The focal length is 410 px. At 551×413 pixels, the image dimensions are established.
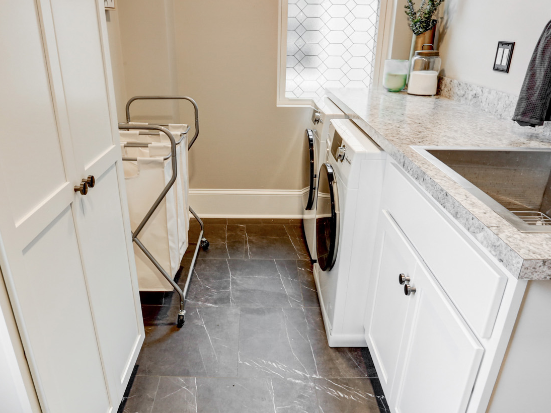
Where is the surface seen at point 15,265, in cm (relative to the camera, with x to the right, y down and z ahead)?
(-50, 11, 84)

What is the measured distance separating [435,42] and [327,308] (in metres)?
1.79

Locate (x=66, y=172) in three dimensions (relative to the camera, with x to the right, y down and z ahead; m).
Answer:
(-0.51, -0.08, 1.06)

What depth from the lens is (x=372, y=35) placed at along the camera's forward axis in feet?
8.97

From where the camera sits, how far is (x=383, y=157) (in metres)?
1.47

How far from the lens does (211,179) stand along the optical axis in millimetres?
3051

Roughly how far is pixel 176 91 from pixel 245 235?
105 centimetres

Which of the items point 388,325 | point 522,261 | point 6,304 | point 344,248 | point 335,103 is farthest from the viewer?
point 335,103

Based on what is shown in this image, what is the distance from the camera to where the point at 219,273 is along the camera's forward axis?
7.79 ft

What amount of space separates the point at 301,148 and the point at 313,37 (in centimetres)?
75

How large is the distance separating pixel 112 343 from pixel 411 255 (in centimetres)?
100

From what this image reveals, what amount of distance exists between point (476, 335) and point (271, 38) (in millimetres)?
2377

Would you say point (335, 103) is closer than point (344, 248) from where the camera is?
No

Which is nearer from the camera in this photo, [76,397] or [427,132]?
[76,397]

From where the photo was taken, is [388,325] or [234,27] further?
[234,27]

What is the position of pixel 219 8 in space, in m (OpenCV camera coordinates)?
(-0.35, -1.25, 2.61)

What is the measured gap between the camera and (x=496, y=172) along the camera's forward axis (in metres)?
1.27

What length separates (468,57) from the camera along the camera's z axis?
2.11 metres

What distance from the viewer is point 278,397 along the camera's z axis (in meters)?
1.57

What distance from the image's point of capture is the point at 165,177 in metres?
1.79

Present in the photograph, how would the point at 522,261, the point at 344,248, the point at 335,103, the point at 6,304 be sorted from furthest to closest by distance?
the point at 335,103 → the point at 344,248 → the point at 6,304 → the point at 522,261

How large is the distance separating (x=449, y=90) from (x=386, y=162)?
117 centimetres

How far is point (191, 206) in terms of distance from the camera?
3.12 metres
